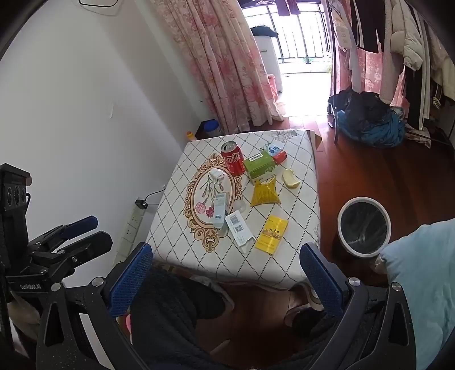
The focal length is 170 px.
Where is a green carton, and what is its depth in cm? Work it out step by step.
Pixel: (259, 166)
Edge pixels: (247, 173), (273, 160)
Size in the image = √((273 − 247)² + (173 − 160)²) = 29 px
Actual size ≈ 9.0 cm
Depth = focal length × actual size / size in the image = 170 × 9.0 / 29 = 52.8 cm
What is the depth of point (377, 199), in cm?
76.3
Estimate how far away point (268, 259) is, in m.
0.417
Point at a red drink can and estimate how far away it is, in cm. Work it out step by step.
Pixel: (231, 152)
Edge pixels: (226, 142), (241, 174)
Size in the image = √((241 − 226)² + (174 − 142)²) = 35 px
Actual size ≈ 12.0 cm
Depth = focal length × actual size / size in the image = 170 × 12.0 / 35 = 58.3 cm
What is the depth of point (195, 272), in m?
0.506
